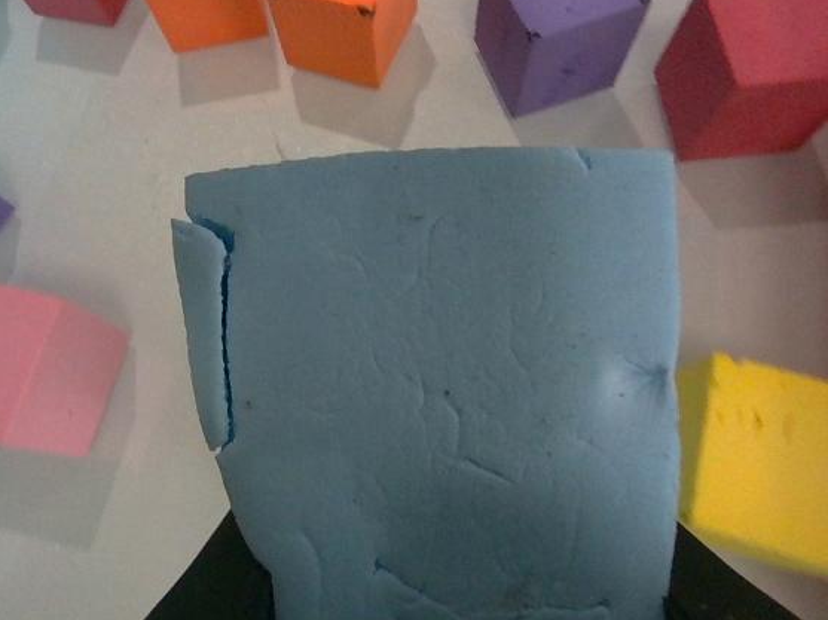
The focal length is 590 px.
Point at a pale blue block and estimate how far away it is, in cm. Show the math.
Pixel: (443, 327)
Endpoints: (196, 397), (674, 397)
Span in pixels = 674 - 196 = 478 px
Physical span: about 5.4 cm
Distance = focal length * physical span / span in pixels = 590 * 5.4 / 478 = 6.7 cm
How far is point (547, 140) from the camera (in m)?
0.324
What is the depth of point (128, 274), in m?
0.321
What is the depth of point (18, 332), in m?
0.241
